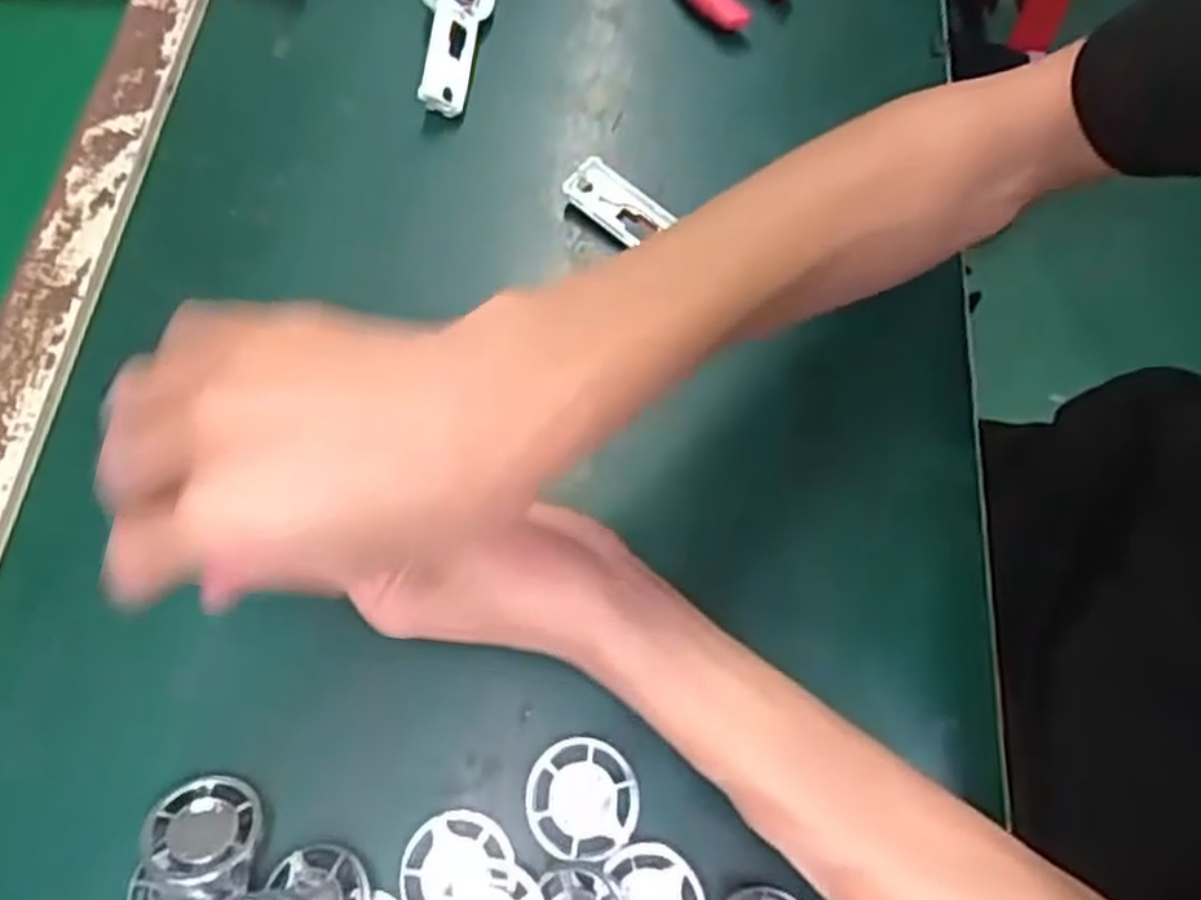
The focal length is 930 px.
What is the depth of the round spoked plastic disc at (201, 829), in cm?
32.8
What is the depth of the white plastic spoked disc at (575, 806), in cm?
33.6
